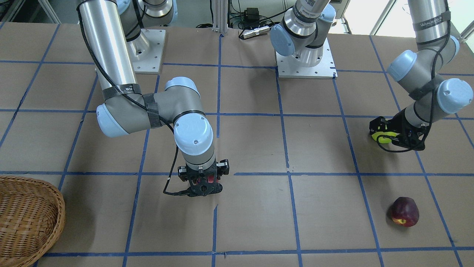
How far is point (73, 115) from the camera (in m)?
0.940
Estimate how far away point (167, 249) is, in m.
0.735
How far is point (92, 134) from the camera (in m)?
0.904
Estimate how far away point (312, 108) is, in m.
1.004
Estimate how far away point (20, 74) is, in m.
1.021
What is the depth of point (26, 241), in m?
0.712
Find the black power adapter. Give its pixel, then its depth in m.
(251, 20), 2.256 m
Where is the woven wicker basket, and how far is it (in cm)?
(32, 212), 74.6 cm
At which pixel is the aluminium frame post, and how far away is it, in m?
(220, 7), 1.091 m
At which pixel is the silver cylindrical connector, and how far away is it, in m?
(260, 31), 1.175 m
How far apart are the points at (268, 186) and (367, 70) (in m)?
0.695
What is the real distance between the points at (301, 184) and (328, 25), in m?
0.586
